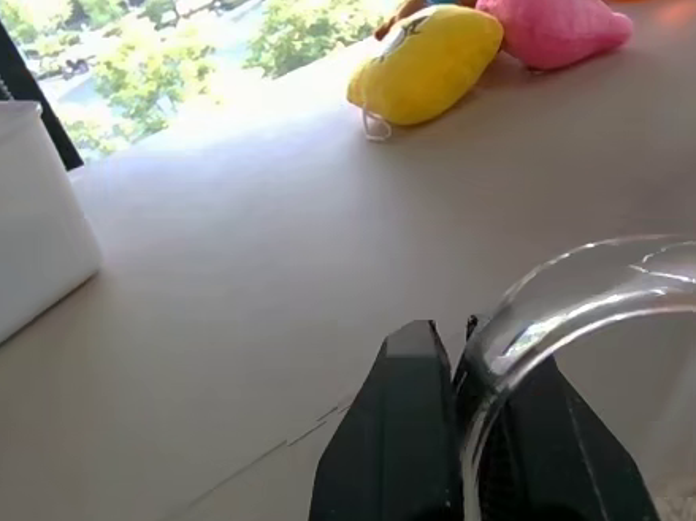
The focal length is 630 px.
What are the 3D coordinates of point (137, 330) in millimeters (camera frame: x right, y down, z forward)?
(-99, 34, 295)

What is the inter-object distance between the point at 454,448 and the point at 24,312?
302mm

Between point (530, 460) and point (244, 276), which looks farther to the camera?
point (244, 276)

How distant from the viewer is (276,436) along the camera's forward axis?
21.0cm

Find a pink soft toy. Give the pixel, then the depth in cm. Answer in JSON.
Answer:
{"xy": [555, 18], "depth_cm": 36.2}

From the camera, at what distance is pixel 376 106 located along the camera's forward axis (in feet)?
1.27

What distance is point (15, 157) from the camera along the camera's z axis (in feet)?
0.97

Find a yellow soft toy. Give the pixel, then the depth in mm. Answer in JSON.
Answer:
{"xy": [428, 60], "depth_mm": 363}

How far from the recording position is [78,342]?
303 mm

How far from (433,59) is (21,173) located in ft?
0.75

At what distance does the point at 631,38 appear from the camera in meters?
0.39

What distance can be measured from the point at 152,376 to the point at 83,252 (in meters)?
0.11

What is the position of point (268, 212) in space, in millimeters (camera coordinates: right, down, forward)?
(-43, -27, 350)

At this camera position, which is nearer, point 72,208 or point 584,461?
point 584,461

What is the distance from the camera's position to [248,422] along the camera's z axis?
0.22m

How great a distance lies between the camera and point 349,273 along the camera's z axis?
0.898ft

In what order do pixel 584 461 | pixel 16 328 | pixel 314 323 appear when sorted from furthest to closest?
pixel 16 328 > pixel 314 323 > pixel 584 461

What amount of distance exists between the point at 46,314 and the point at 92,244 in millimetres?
44

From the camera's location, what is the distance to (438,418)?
6.8cm
